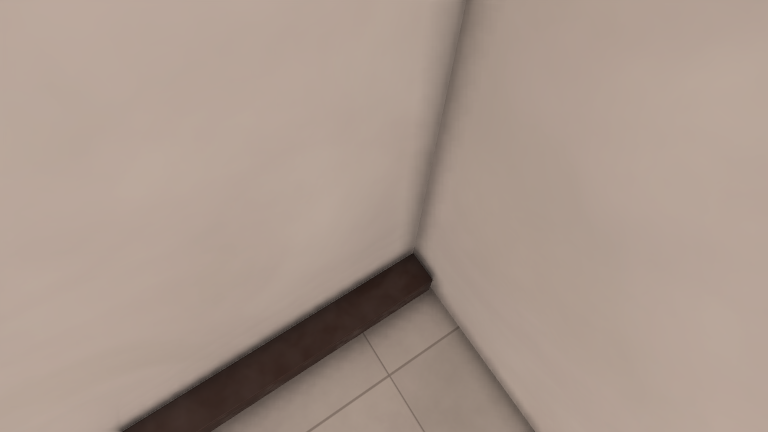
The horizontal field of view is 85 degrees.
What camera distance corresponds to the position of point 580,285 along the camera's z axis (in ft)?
1.30

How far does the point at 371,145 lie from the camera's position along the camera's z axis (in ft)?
1.40

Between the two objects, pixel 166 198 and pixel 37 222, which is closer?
pixel 37 222

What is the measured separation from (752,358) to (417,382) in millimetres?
552

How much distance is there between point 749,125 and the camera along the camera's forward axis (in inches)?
8.19

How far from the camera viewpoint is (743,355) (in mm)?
278

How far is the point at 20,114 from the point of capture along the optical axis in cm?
21.4

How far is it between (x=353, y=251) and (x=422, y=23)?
373 mm

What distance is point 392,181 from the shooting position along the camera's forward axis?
52.1 cm

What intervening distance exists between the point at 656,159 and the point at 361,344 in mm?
624

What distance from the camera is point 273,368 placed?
70.2cm

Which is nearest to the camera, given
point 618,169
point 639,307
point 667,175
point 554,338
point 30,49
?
point 30,49

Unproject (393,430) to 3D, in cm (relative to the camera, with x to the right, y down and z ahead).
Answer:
(1.6, 36.7, 71.7)

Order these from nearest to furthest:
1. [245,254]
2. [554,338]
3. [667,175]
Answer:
1. [667,175]
2. [245,254]
3. [554,338]

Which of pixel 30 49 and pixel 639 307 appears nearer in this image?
pixel 30 49

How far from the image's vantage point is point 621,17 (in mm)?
236

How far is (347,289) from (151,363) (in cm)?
33.0

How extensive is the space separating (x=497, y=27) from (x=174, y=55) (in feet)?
0.76

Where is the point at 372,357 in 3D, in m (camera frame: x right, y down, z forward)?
(-0.021, 0.260, 0.770)

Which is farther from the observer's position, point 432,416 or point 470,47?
point 432,416

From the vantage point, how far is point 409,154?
0.49 m

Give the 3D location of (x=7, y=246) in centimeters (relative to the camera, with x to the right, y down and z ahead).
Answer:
(-24.5, 2.0, 27.2)

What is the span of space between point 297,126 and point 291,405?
569mm
